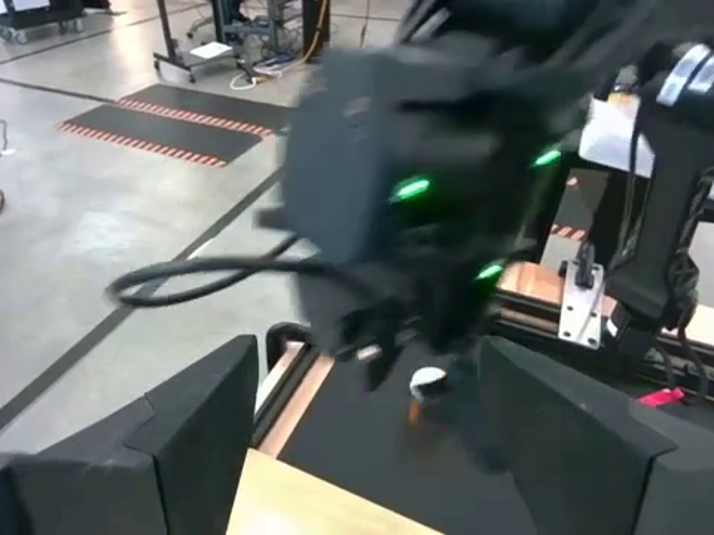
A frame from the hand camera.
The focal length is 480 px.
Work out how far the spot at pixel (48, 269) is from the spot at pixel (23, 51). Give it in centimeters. 378.5 cm
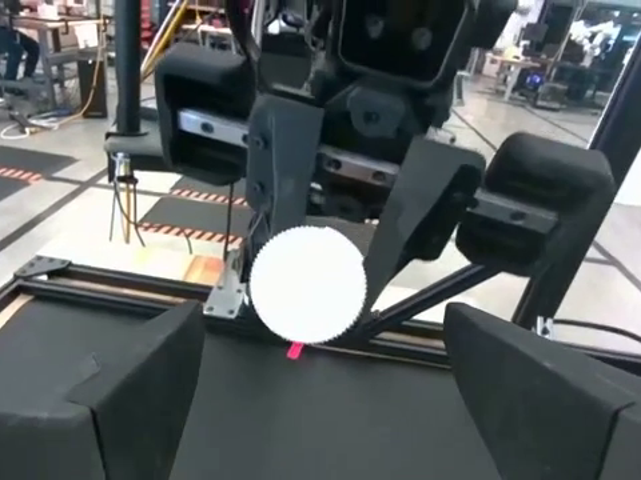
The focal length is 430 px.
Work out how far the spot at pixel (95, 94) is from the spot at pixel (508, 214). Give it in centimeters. 455.6 cm
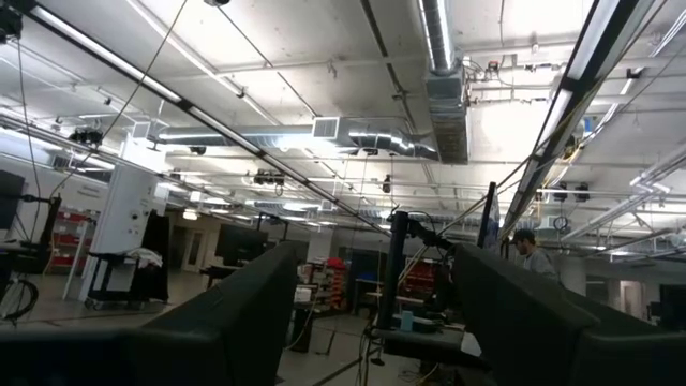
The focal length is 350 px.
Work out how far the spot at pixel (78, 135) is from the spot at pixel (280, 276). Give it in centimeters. 631.3 cm
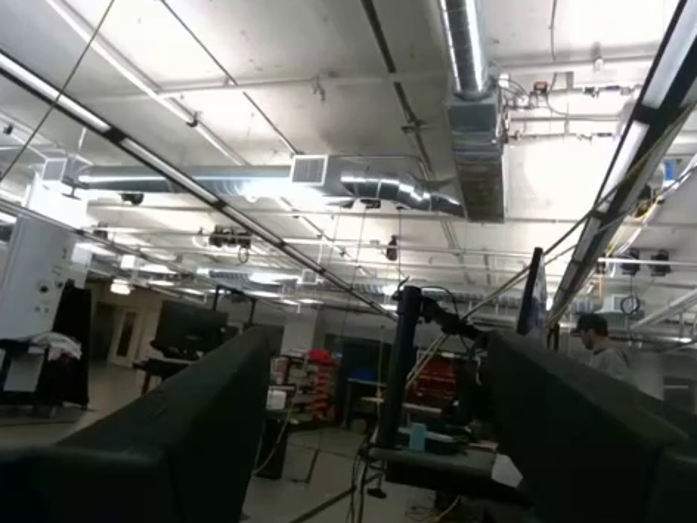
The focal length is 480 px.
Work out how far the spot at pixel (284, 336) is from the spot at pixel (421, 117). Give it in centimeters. 280.0 cm
